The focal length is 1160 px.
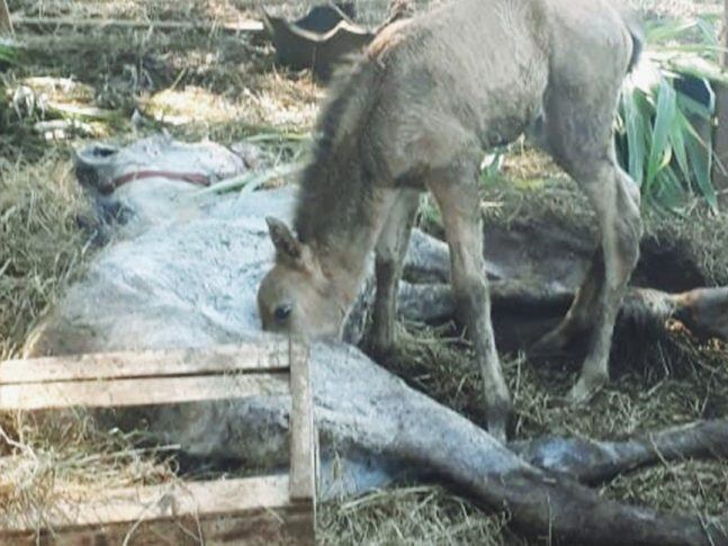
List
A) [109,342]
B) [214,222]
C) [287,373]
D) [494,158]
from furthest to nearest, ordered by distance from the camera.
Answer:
[494,158] → [214,222] → [109,342] → [287,373]

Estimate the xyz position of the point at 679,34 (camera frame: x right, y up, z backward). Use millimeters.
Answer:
(2287, 1731, -8386)

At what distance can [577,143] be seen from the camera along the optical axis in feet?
17.5

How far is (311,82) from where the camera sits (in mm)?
9315

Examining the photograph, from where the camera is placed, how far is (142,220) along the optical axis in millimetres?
6098

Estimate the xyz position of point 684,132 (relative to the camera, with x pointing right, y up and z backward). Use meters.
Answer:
(2.05, 0.90, -7.38)

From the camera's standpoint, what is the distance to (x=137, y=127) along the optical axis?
821cm

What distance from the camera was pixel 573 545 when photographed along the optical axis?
416 centimetres

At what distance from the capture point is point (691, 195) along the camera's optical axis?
23.8ft

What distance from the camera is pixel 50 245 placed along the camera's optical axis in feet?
20.5

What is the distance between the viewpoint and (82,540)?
3190 mm

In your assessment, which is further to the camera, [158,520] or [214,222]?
[214,222]

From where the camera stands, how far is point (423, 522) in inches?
169

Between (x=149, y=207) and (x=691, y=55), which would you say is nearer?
(x=149, y=207)

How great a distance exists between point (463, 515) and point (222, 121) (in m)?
4.90

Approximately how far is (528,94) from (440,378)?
1.39 m

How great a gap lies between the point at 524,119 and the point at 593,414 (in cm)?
138

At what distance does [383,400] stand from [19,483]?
150 centimetres

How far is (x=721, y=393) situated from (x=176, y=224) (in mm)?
2757

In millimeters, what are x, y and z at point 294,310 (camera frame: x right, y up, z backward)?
(-299, -159, -4987)

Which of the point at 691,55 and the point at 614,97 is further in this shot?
the point at 691,55

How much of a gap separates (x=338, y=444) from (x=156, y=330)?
0.91 m

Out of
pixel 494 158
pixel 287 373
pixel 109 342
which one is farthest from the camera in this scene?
pixel 494 158
